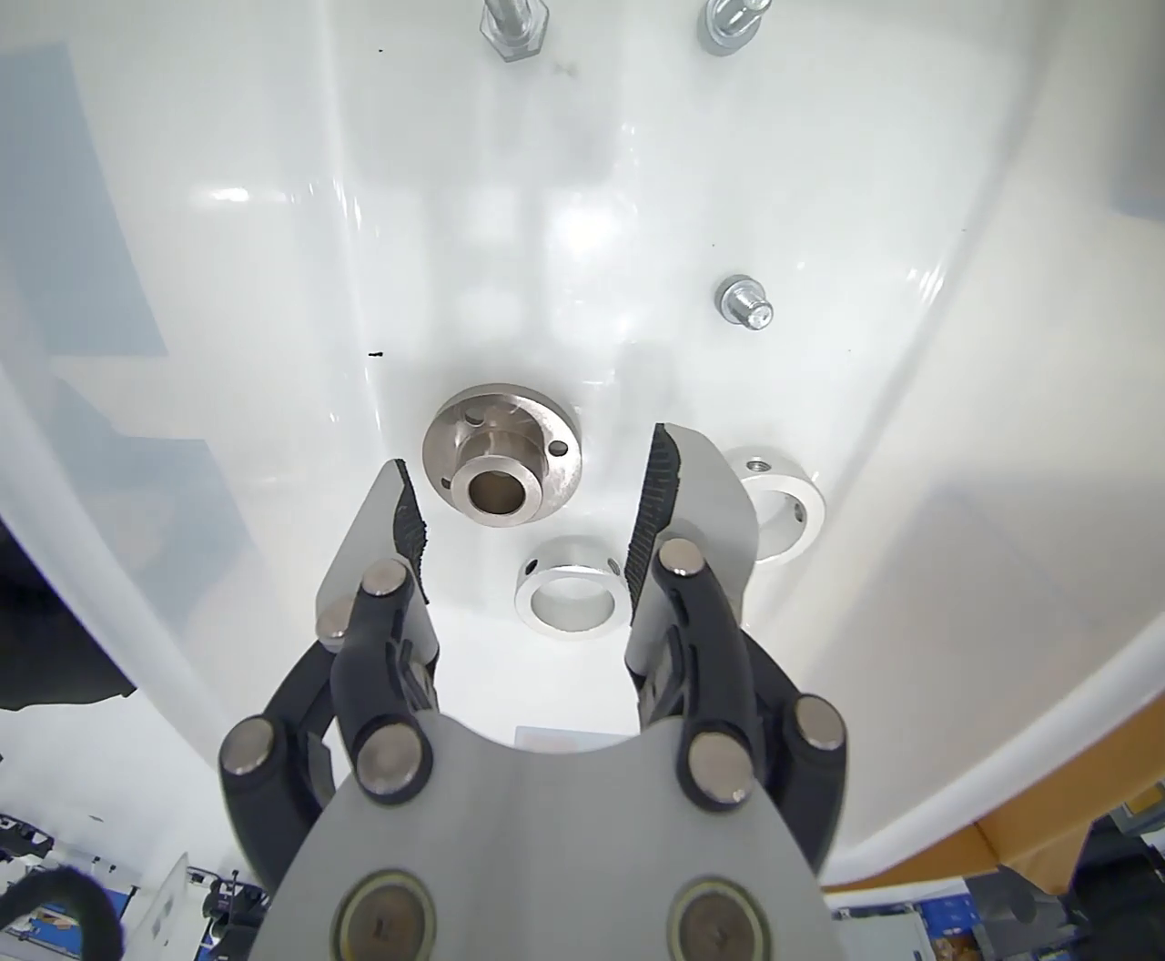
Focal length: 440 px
The distance from the camera to the white tray at (274, 274) comes out to 5 inches.
The flanged hub at (501, 456) lies at roughly 5 inches from the camera.
The width of the flanged hub at (501, 456) is 2 inches.
The picture puts the plain collar at (572, 600) at a depth of 8 inches.
